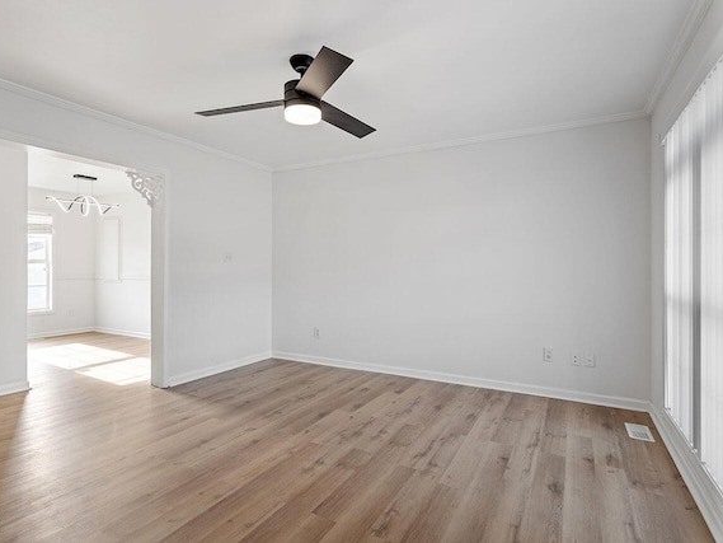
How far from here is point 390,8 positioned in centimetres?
198

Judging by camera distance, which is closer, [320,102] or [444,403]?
[320,102]

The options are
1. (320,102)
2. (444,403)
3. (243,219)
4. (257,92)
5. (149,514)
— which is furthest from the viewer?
(243,219)

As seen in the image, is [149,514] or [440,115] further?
[440,115]

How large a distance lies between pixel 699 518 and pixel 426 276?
276 cm

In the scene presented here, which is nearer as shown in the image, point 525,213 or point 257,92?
point 257,92

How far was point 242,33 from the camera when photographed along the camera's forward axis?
219cm

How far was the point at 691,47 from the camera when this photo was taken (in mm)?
2193

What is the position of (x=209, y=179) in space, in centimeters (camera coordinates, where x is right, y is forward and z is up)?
(-169, 437, 101)

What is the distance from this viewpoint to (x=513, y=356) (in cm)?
385

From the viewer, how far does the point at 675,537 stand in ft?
5.92

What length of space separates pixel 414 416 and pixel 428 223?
1.99 meters

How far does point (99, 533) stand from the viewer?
1.78 meters

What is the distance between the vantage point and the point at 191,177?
4.17 m

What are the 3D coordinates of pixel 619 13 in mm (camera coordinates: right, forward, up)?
(1315, 2029, 1315)

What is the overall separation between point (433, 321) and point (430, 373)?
22.1 inches

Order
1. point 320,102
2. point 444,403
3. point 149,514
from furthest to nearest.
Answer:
point 444,403
point 320,102
point 149,514

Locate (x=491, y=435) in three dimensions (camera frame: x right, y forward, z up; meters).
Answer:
(0.94, 2.87, -1.19)

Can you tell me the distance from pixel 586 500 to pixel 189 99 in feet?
12.1

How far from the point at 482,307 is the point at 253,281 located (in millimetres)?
2777

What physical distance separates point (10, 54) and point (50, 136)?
761mm

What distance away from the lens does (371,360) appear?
459cm

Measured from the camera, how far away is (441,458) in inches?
99.6
